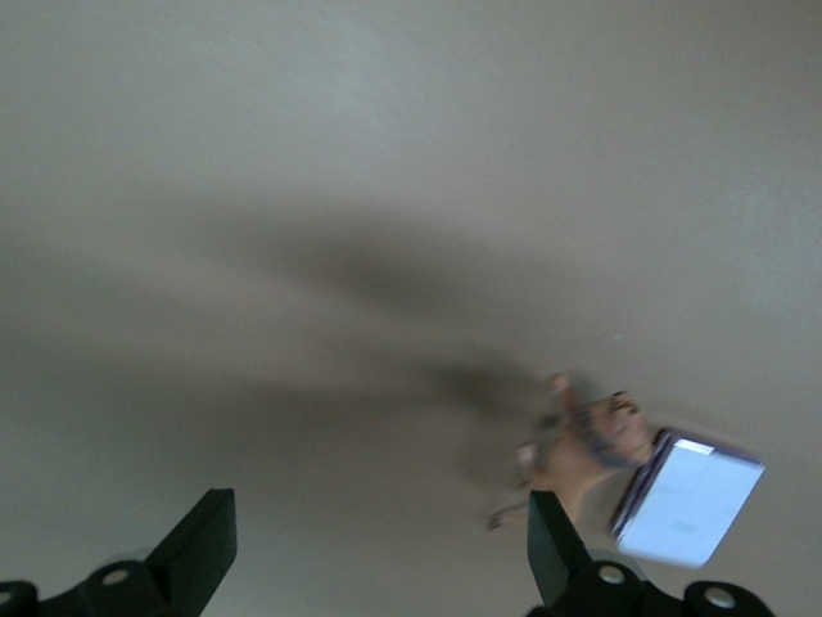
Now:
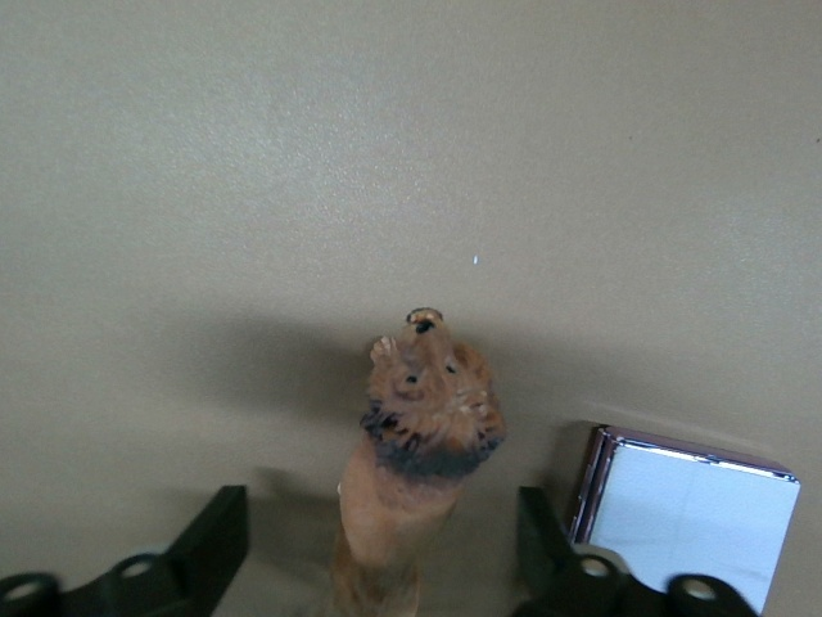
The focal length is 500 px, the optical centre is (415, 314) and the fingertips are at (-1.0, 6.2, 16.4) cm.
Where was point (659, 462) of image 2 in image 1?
[691, 455]
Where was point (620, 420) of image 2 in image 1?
[673, 426]
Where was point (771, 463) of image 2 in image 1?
[749, 454]
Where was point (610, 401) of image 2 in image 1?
[673, 414]
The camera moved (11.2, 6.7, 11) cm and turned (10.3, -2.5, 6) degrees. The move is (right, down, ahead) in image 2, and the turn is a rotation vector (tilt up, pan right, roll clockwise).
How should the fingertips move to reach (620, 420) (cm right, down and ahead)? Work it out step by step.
Same point in image 1: (673, 426)
Lens distortion: small
Corrected for the turn = (673, 426) rotated by (-10.3, 2.5, -6) degrees = (733, 498)
Disparity in x = 733 - 620 = 113 px
Pixels from centre = 733 - 415 = 318 px
Depth = (focal length * move right - pixels from centre * move ahead) / disparity = (500 * 11.2 - 318 * 11) / 113 = (5600 - 3498) / 113 = 2102 / 113 = 18.6 cm
Right of the camera = (x - centre x) * depth / focal length = (620 - 415) * 18.6 / 500 = 7.6 cm
Down from the camera = (y - centre y) * depth / focal length = (420 - 314) * 18.6 / 500 = 3.9 cm
From the fingertips = (right, down, depth) - fingertips = (7.6, 3.9, 18.6) - (-1.0, 6.2, 16.4) = (8.6, -2.3, 2.2) cm
Between the fingers? no
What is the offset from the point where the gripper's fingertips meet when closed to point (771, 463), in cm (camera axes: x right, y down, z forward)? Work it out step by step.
Same point in image 1: (749, 454)
Lens distortion: small
Corrected for the turn = (749, 454) rotated by (-10.3, 2.5, -6) degrees = (824, 522)
Disparity in y = 522 - 463 = 59 px
Pixels from centre = 522 - 314 = 208 px
Depth = (focal length * move down - pixels from centre * move ahead) / disparity = (500 * 6.7 - 208 * 11) / 59 = (3350 - 2288) / 59 = 1062 / 59 = 18.0 cm
Right of the camera ~ 13.0 cm
Down from the camera ~ 5.4 cm
From the fingertips = (right, down, depth) - fingertips = (13.0, 5.4, 18.0) - (-1.0, 6.2, 16.4) = (14.0, -0.8, 1.6) cm
Between the fingers? no
